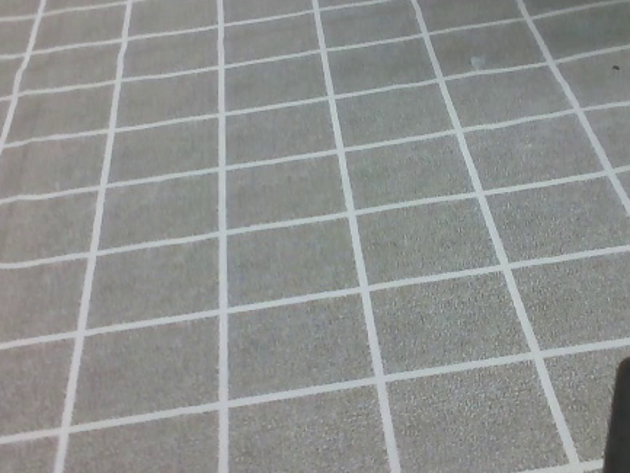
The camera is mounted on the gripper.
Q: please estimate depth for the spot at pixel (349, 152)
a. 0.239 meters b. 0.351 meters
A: b
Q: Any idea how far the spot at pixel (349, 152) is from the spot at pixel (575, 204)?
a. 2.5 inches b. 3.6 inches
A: b
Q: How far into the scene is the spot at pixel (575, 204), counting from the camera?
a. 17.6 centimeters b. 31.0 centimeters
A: b
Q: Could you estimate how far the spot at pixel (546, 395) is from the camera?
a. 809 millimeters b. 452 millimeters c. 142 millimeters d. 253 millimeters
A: d
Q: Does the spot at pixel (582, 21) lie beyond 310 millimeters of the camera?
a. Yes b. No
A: a
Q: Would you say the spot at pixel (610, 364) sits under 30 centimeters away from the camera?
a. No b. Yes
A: b
